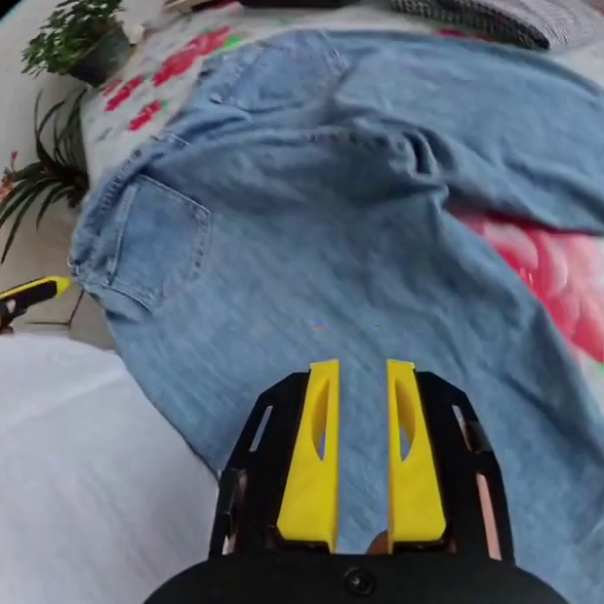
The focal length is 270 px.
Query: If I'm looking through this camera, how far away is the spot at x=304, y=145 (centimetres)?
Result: 21.8 centimetres
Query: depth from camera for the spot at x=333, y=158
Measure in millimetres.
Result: 206 millimetres
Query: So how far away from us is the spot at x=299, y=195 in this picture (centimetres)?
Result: 21.4 centimetres
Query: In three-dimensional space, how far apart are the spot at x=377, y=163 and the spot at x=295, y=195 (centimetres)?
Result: 6.6 centimetres
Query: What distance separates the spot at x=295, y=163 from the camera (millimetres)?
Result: 216 millimetres
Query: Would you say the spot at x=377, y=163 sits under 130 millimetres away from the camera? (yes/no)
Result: no
